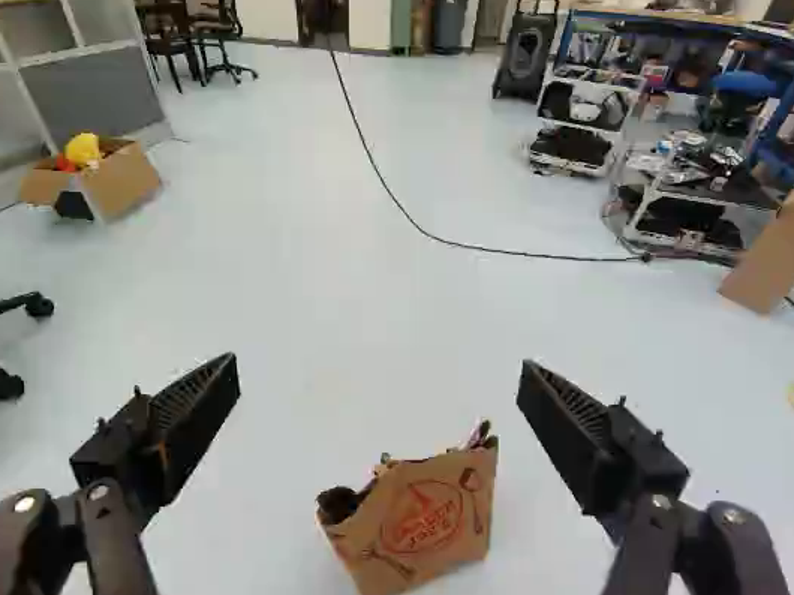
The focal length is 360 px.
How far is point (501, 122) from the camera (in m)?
3.50
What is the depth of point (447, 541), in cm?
75.7
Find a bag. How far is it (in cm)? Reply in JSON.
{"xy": [417, 523], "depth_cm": 71.2}
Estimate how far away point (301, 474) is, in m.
0.97
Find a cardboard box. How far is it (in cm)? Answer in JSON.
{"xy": [111, 189], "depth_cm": 182.8}
